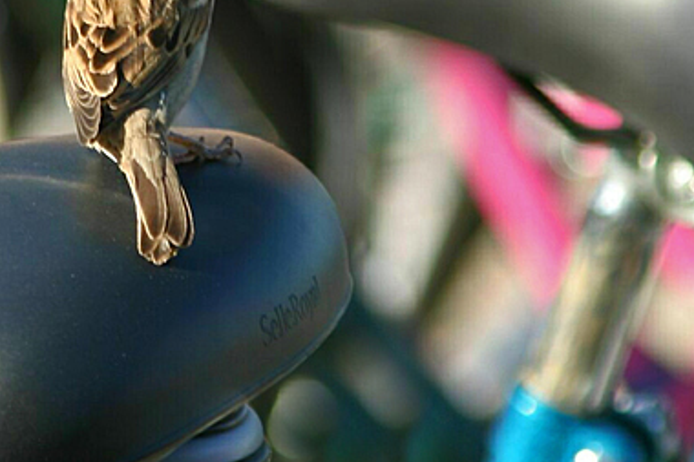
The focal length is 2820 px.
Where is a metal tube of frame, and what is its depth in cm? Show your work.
Position in the image: (599, 296)
Edges: (563, 411), (638, 170)
Span in the image = sqrt((638 - 563)^2 + (411 - 170)^2) = 252 px
Actual span: about 8.9 cm
Distance from the camera = focal length * actual span / span in the image = 2820 * 8.9 / 252 = 99.6 cm
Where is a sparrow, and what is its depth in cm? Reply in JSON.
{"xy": [141, 42], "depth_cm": 77.8}
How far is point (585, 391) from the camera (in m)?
0.986
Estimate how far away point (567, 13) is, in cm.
88.4
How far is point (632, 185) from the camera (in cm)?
97.8
